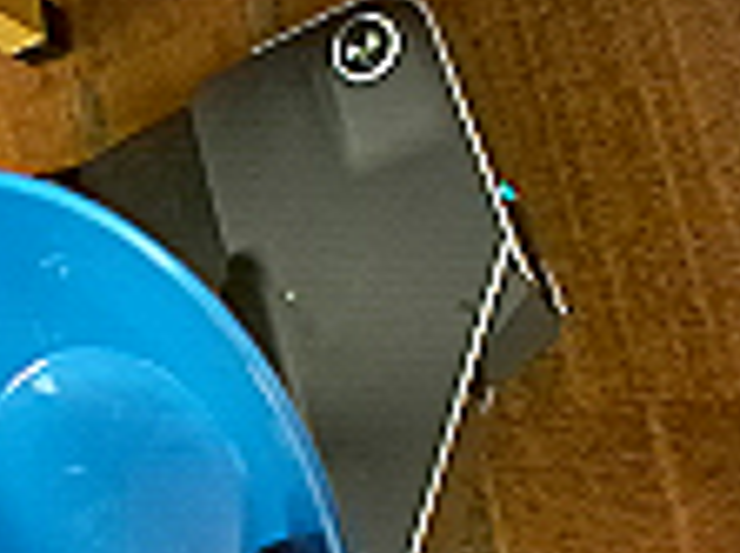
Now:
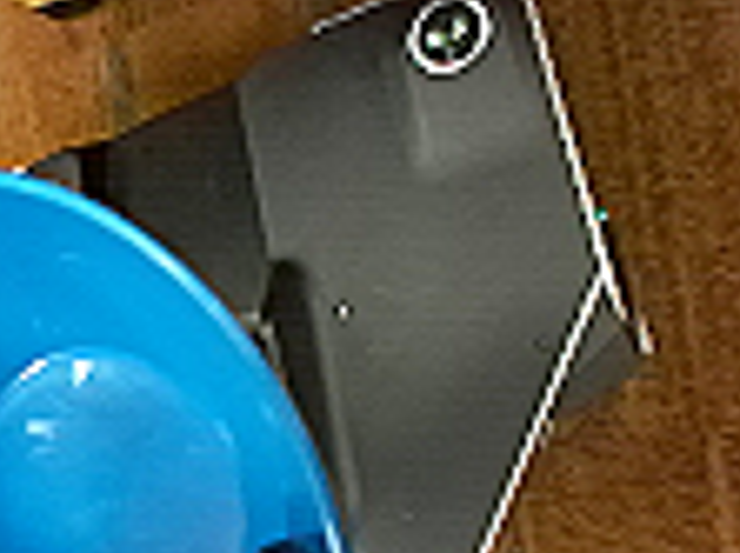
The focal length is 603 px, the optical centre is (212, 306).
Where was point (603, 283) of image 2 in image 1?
[509, 250]
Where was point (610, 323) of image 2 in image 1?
[518, 283]
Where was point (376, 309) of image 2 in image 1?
[322, 294]
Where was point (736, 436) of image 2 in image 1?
[672, 403]
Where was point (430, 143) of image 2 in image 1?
[357, 143]
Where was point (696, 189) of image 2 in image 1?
[609, 181]
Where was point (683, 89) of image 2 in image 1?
[590, 93]
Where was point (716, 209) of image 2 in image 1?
[629, 197]
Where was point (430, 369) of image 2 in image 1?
[370, 341]
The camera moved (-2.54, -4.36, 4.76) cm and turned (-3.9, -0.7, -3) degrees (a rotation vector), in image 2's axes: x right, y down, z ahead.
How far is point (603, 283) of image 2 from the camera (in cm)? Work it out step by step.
Match in image 1: (509, 250)
Lens distortion: small
Corrected for the turn = (509, 250) rotated by (3.9, 0.7, 3) degrees = (524, 224)
Disparity in x = 524 − 603 = -79 px
Pixels from centre = 524 − 212 = 312 px
Depth = (focal length × move right − pixels from centre × move ahead) ÷ disparity = (603 × (-2.54) − 312 × 4.76) ÷ (-79) = (-1531.62 − 1485.12) ÷ (-79) = -3016.74 ÷ (-79) = 38.2 cm
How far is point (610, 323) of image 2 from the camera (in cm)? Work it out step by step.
Match in image 1: (518, 283)
Lens distortion: small
Corrected for the turn = (518, 283) rotated by (3.9, 0.7, 3) degrees = (530, 258)
Disparity in x = 530 − 610 = -80 px
Pixels from centre = 530 − 212 = 318 px
Depth = (focal length × move right − pixels from centre × move ahead) ÷ disparity = (603 × (-2.54) − 318 × 4.76) ÷ (-80) = (-1531.62 − 1513.68) ÷ (-80) = -3045.3 ÷ (-80) = 38.1 cm
